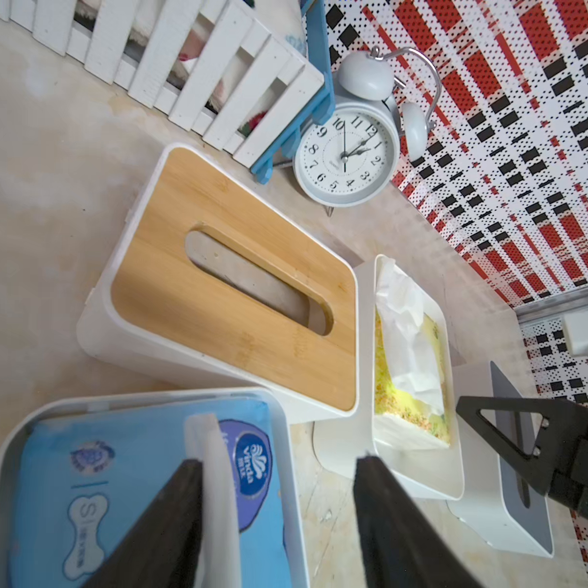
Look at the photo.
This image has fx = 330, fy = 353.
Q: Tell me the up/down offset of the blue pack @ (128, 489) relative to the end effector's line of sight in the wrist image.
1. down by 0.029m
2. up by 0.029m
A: 1
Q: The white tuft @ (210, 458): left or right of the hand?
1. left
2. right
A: 1
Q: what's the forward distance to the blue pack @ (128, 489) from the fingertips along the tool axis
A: 0.016m
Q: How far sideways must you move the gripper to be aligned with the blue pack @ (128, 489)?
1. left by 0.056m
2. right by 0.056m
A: 1
